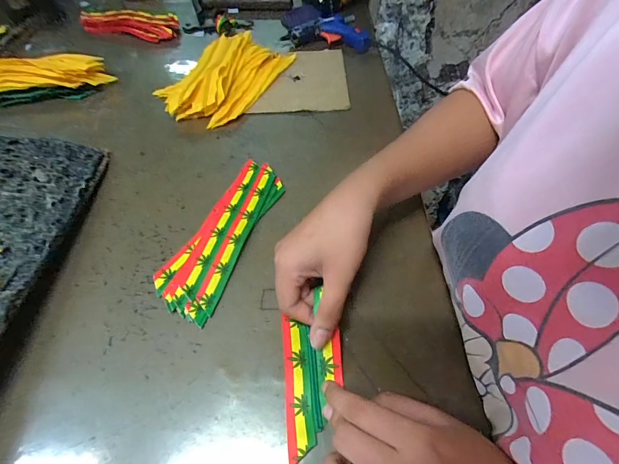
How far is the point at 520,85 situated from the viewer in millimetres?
284

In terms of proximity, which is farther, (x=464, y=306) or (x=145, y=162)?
(x=145, y=162)

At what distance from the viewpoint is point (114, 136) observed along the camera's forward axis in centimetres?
44.9

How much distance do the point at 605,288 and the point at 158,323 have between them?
1.009 ft

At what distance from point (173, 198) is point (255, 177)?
0.310 ft

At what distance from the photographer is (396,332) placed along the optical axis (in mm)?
287

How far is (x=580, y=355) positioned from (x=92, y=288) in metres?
0.370

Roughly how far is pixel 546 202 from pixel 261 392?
0.229m

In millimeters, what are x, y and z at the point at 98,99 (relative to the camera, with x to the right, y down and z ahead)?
(-311, -194, 495)

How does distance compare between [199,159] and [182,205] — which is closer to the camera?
[182,205]

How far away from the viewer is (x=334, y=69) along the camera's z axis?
0.528 m

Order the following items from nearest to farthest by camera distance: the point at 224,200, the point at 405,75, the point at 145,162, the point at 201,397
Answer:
1. the point at 201,397
2. the point at 224,200
3. the point at 145,162
4. the point at 405,75

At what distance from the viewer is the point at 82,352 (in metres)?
0.281

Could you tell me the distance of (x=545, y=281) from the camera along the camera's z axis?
0.184 metres

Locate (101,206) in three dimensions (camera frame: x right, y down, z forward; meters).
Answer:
(-0.229, -0.028, 0.370)

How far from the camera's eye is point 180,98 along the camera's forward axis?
17.77 inches

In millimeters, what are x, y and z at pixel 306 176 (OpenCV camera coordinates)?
(-4, -67, 406)

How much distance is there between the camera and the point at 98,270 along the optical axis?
12.92 inches

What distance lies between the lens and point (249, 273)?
12.58 inches

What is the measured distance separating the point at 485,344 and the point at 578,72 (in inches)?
6.97

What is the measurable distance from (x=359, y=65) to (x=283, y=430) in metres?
0.510

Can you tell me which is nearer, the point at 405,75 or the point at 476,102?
the point at 476,102

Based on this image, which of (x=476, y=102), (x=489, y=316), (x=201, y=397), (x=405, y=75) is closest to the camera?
(x=489, y=316)
